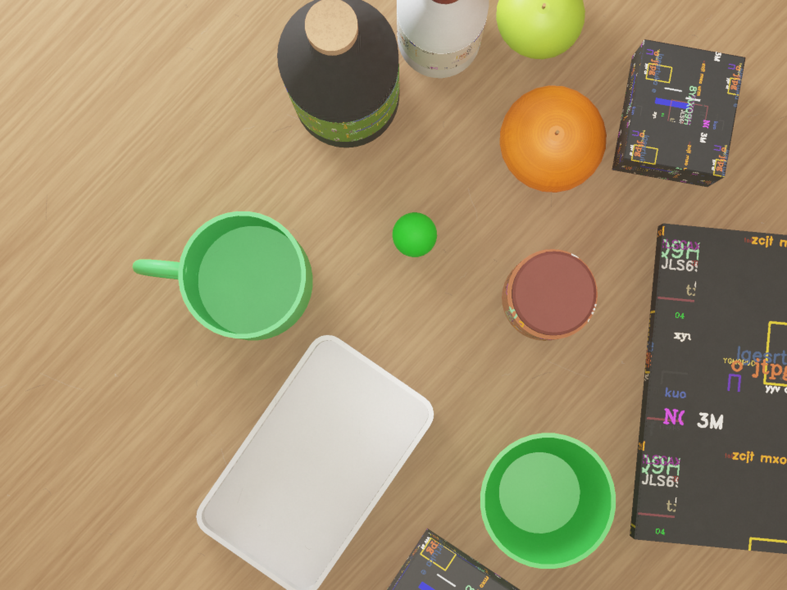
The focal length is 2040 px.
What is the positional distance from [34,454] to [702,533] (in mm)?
475

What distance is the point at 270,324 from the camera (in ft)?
4.75

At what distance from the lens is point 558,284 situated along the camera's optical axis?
1349 mm

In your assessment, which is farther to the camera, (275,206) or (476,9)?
(275,206)

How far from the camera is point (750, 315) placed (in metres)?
1.42

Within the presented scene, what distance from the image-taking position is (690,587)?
1444 millimetres

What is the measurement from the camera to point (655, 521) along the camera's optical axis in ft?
4.64

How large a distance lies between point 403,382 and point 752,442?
0.813 feet

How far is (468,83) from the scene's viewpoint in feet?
4.78

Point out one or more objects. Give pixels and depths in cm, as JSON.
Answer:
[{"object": "ball", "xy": [414, 234], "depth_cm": 142.2}, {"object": "mug", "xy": [240, 276], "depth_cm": 144.9}]

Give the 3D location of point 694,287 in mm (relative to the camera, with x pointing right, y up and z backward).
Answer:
(210, 5, -1421)

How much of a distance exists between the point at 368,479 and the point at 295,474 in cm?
5.2

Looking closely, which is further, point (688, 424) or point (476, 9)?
point (688, 424)

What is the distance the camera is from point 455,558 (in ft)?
4.52

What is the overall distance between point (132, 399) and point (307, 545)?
0.16m

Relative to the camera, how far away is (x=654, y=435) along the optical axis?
1.42 m

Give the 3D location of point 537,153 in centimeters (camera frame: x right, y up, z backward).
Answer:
(9.8, 9.7, -139.0)
